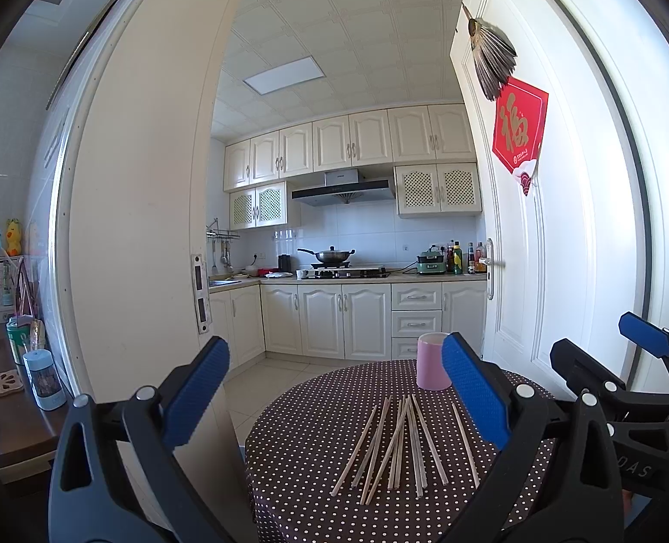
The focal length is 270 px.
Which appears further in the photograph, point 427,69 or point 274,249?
point 274,249

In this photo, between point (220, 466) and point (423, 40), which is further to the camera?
point (423, 40)

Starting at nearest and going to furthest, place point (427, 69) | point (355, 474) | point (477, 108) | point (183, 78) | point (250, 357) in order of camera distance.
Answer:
point (355, 474) → point (183, 78) → point (477, 108) → point (427, 69) → point (250, 357)

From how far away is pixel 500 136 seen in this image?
27.49 inches

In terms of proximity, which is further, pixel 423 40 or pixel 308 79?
pixel 308 79

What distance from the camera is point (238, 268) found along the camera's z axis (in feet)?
9.399

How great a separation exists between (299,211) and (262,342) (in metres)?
1.356

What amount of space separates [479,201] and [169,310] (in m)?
2.295

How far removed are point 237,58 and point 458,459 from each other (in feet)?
6.946

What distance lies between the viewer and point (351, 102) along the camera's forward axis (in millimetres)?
1990

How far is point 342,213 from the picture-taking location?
8.540 ft

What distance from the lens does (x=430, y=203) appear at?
212.4 cm

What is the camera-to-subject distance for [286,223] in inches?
100.63

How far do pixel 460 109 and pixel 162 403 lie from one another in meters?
2.582

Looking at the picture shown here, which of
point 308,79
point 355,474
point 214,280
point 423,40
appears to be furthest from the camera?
point 214,280

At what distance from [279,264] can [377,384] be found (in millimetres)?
2308

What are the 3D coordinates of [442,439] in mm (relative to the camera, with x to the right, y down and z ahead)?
(165, 261, 329)

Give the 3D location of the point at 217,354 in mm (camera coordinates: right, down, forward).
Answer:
(-49, 35, 101)

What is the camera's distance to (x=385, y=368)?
2.024 ft

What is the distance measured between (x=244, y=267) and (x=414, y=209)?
1938 millimetres

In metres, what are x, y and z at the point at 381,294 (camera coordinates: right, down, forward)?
(0.363, 0.181, 2.055)

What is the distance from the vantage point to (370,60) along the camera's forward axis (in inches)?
55.53

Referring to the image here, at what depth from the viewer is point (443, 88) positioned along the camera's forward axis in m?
1.670
